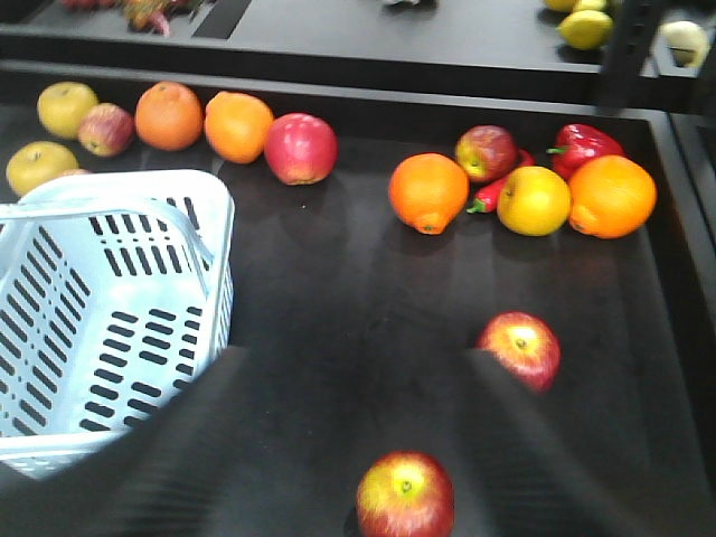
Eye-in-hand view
how far sideways is the dark red apple at x=523, y=344 from the tool tip
Answer:
Right by 15.2 centimeters
So how far away from us is the dark red apple at x=523, y=344 in this picture?
Answer:
49.6 centimeters
